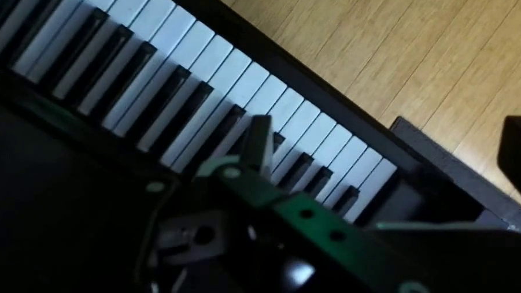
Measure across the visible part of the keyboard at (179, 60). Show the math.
Real size ≈ 18.2 cm
Edge pixels: (126, 144), (217, 0)
Size in the image = √((217 − 126)² + (144 − 0)²) = 170 px
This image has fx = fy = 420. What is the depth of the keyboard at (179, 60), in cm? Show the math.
Distance = focal length × real size ÷ size in the image = 420 × 18.2 ÷ 170 = 45.0 cm
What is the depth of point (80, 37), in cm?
42.0
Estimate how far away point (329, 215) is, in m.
0.091
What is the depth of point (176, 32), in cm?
43.4
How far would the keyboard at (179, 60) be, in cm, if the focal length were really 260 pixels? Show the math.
Distance = focal length × real size ÷ size in the image = 260 × 18.2 ÷ 170 = 27.8 cm
